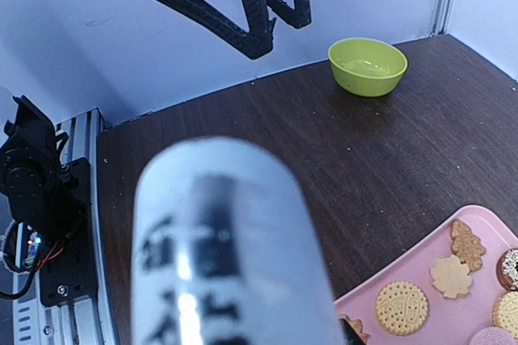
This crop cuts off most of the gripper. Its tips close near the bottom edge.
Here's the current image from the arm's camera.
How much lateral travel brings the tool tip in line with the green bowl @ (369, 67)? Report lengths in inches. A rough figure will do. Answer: Right 6 in
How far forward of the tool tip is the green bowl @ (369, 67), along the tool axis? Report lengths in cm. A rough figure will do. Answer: 41 cm
